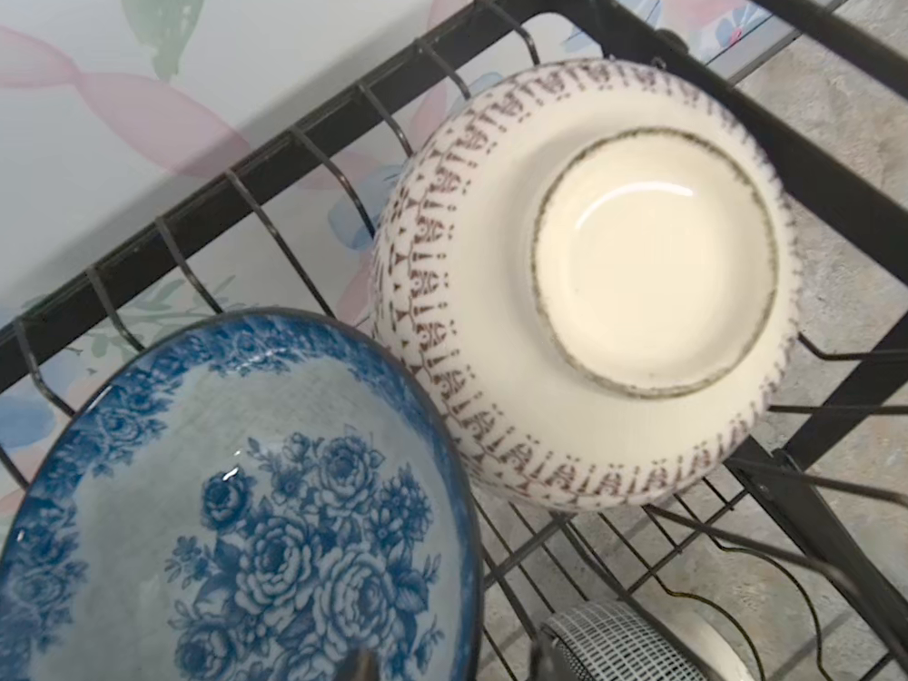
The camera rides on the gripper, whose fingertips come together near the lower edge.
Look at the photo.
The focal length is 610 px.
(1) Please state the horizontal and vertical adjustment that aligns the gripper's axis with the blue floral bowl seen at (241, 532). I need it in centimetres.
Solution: left by 5.3 centimetres / down by 2.3 centimetres
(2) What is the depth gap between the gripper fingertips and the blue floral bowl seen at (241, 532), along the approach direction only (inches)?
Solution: 2.0 inches
